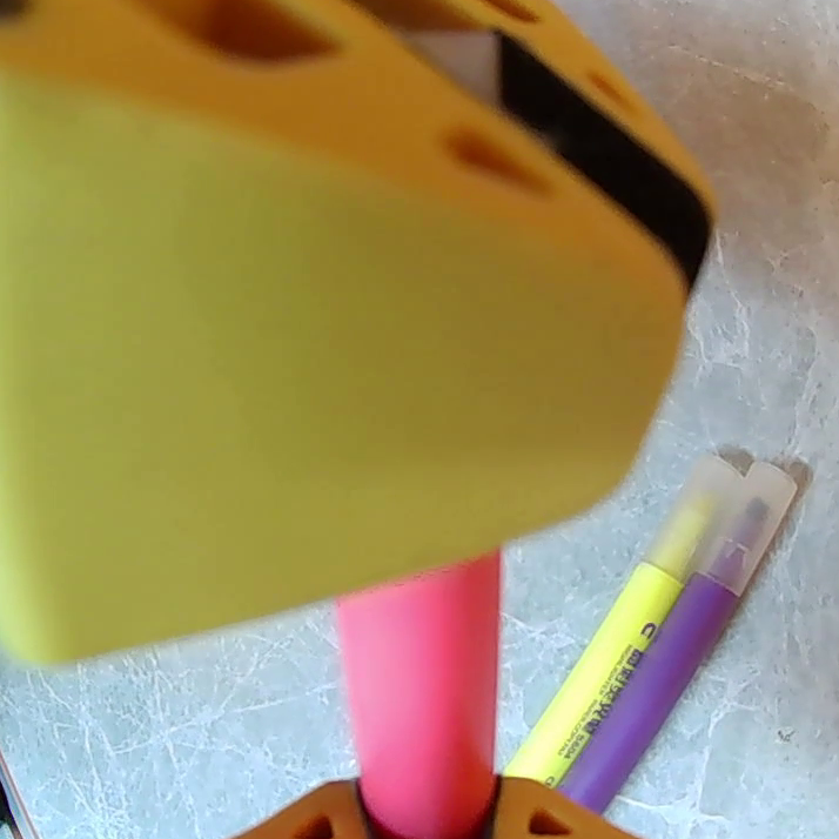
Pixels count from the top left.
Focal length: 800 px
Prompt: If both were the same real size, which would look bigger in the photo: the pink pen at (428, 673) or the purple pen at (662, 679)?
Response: the pink pen

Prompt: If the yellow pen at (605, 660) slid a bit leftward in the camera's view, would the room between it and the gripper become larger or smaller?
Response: smaller

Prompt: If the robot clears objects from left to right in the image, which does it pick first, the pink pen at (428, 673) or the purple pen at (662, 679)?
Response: the pink pen

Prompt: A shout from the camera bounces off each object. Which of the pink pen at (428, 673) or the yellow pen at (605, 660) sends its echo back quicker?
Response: the pink pen

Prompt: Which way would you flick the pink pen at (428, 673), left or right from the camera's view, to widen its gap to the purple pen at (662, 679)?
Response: left

